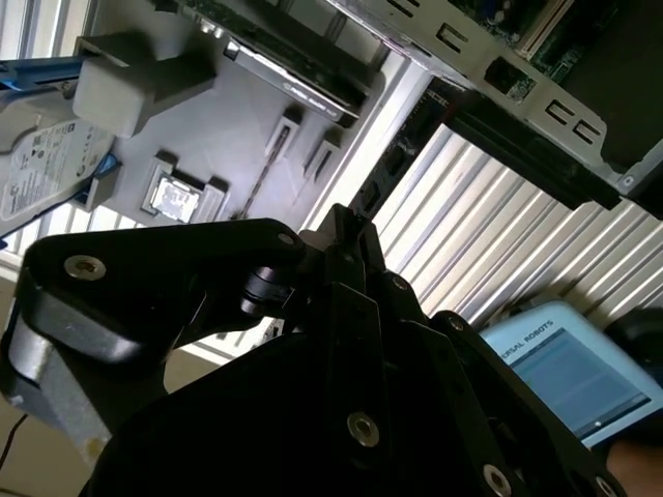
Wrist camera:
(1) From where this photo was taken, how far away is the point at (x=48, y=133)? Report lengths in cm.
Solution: approximately 24.1 cm
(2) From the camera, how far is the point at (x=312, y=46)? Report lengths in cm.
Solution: approximately 30.1 cm
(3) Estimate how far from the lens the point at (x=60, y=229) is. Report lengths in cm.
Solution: approximately 38.5 cm
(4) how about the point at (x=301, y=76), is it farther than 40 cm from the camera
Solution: no
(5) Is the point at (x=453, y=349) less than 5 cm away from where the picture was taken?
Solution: no
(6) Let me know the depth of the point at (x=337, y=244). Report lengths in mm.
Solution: approximately 126 mm
